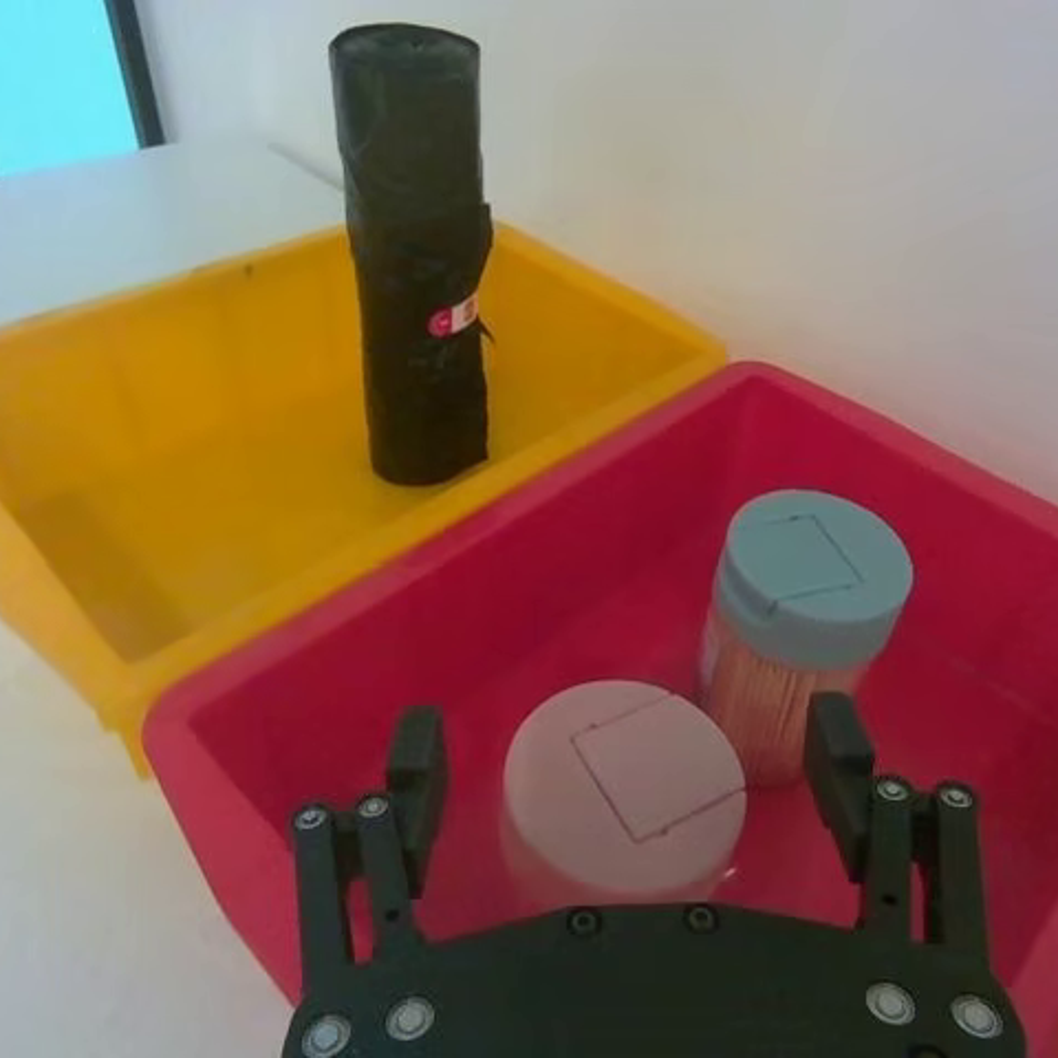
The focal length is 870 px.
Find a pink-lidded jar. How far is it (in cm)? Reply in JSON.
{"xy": [627, 776], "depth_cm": 17.5}
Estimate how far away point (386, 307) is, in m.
0.296
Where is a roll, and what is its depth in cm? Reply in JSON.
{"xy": [419, 252], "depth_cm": 28.0}
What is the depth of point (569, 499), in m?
0.270
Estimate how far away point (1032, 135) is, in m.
0.280
